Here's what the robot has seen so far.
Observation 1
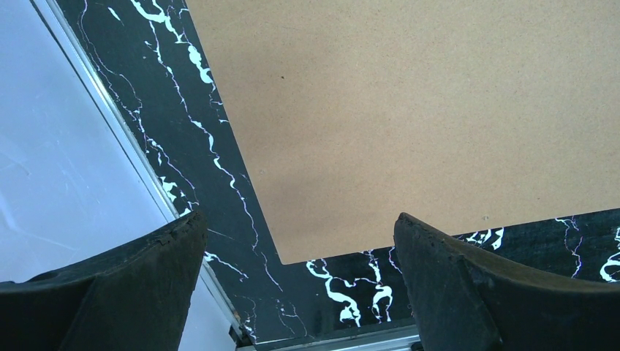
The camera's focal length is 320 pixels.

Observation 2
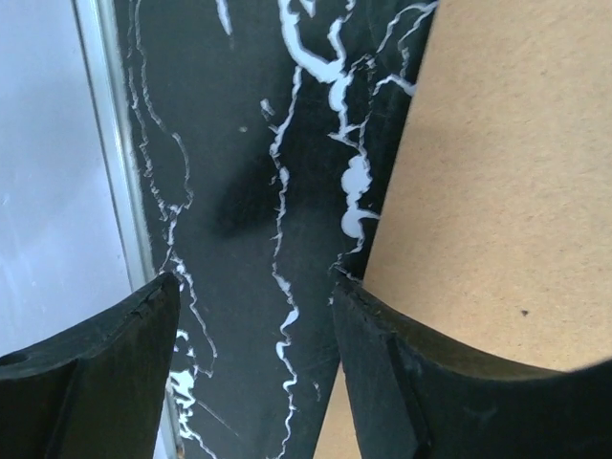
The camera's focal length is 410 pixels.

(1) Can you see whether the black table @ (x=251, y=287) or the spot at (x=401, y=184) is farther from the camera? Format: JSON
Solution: {"result": "black table @ (x=251, y=287)"}
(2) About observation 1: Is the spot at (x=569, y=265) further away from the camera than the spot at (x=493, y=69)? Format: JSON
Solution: {"result": true}
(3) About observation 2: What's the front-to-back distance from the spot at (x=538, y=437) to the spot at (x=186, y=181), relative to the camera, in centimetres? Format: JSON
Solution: {"result_cm": 9.6}
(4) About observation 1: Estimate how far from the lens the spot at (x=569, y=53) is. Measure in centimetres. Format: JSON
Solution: {"result_cm": 21.6}
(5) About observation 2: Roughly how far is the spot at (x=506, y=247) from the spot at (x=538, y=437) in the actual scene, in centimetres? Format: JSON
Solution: {"result_cm": 9.0}
